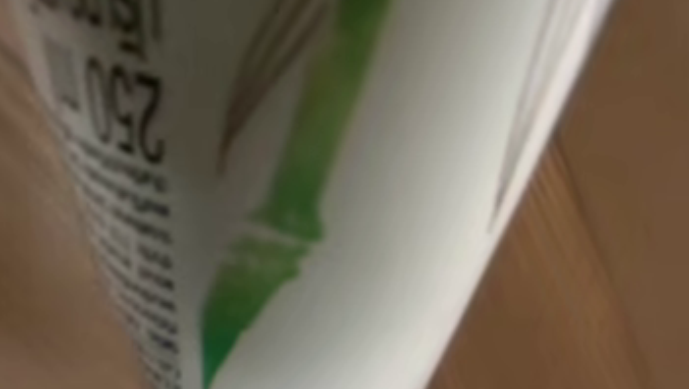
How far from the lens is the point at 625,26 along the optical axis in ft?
1.24

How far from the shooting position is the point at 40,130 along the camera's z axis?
0.29 m

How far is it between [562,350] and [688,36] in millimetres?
229

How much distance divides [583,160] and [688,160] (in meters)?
0.07

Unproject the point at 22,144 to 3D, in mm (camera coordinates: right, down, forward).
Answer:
(-151, -23, 283)

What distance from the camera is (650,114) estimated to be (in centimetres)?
40.4

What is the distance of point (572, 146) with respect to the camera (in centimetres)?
46.2

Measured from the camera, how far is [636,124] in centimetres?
41.5

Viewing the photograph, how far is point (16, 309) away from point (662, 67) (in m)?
0.37

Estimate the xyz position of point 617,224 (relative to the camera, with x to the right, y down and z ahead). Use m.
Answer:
(0.193, 0.021, 0.480)

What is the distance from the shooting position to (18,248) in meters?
0.28

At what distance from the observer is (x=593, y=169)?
46.3cm

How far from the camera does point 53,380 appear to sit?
0.30 m

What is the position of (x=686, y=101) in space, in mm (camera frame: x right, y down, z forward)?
(191, -53, 381)

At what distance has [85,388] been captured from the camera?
0.30 m

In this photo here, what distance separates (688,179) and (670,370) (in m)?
0.20
